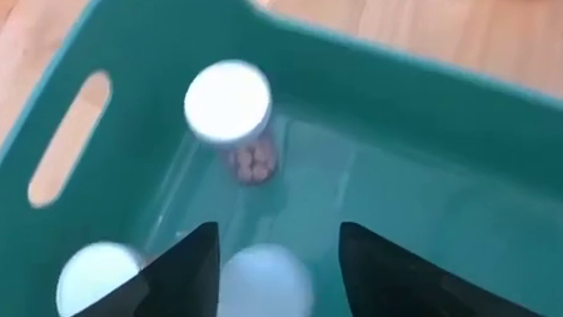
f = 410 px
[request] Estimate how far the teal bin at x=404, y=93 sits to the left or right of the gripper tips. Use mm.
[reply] Something like 48 mm right.
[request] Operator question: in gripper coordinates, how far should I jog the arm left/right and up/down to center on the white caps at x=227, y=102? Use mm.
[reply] Move 15 mm left and 33 mm up.
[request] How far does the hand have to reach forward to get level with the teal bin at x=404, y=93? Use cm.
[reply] Around 5.1 cm forward.
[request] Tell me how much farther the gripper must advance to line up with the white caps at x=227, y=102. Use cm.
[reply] Looks like 2.5 cm.
